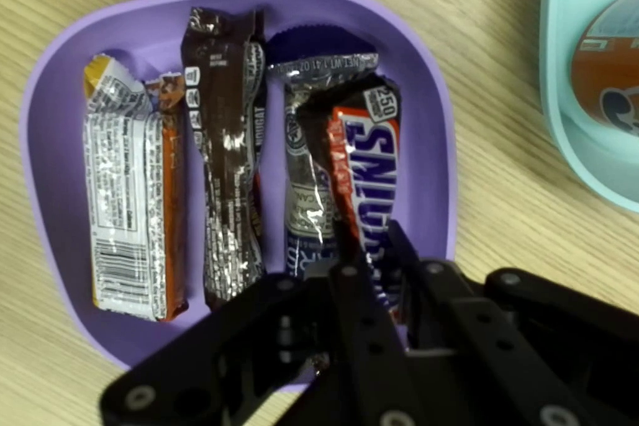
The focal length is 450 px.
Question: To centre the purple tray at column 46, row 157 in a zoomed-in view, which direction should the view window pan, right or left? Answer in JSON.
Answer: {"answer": "left"}

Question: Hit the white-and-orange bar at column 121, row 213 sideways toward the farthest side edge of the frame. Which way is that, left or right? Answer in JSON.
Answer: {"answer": "right"}

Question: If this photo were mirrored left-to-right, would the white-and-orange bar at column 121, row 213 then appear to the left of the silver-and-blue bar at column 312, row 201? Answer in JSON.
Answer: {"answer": "no"}

